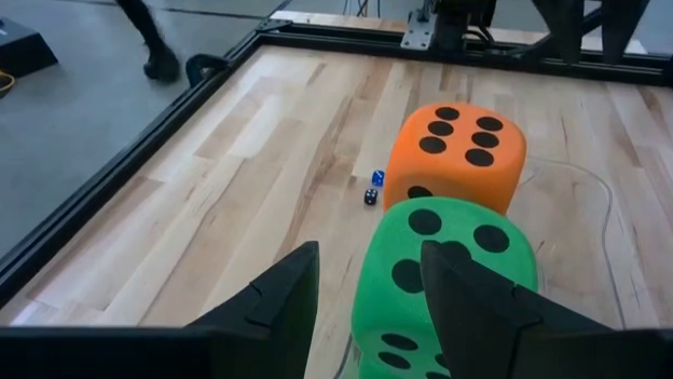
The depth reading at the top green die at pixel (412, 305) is 145 mm.
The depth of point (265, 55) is 676 mm.
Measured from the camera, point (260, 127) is 515 mm away.
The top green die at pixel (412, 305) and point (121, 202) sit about 400 mm from each other.
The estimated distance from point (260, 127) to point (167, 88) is 2323 mm.
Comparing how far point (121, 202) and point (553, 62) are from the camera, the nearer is point (121, 202).
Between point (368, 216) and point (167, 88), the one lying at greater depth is point (167, 88).
